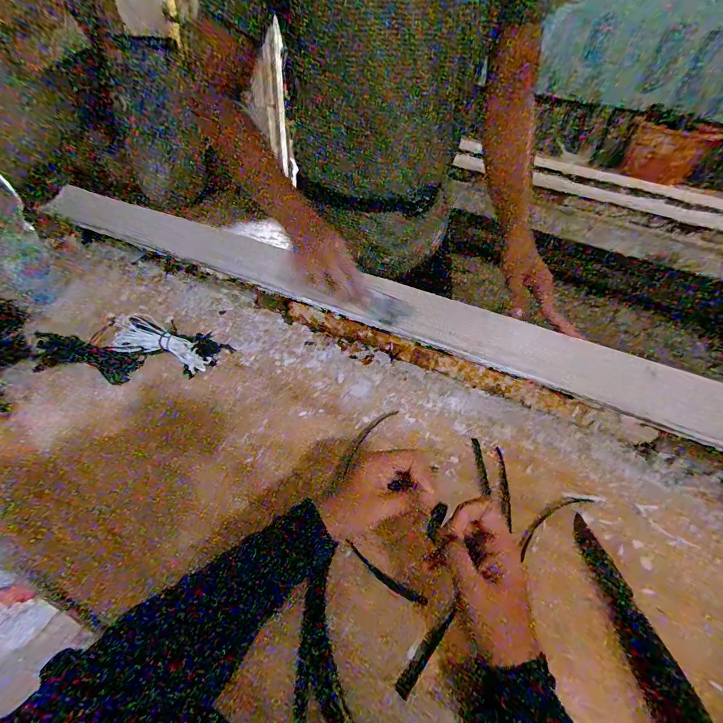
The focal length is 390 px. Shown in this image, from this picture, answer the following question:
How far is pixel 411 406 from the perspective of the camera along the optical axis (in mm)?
549

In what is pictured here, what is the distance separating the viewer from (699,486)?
48.8 centimetres

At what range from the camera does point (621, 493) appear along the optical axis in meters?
0.476

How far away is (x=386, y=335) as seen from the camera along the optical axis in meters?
0.613

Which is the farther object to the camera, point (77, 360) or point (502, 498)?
point (77, 360)

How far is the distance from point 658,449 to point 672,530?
101 millimetres

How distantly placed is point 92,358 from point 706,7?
86.6cm

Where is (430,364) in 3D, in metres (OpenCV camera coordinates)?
(0.105, 0.005, 0.592)

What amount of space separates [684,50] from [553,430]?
0.494 m

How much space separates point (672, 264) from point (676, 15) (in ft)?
0.970

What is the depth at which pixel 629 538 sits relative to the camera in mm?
438

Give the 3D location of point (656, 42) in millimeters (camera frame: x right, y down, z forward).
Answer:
(373, -404, 493)

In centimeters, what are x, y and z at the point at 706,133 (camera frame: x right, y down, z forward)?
(41.7, -27.5, 47.1)

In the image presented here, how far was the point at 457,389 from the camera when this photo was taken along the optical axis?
572 millimetres

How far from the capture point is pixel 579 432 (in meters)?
0.523

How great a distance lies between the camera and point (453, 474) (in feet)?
1.553

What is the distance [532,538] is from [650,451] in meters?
0.221

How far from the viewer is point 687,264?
49.8 cm

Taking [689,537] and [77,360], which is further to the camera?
[77,360]

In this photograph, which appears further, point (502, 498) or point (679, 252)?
point (679, 252)
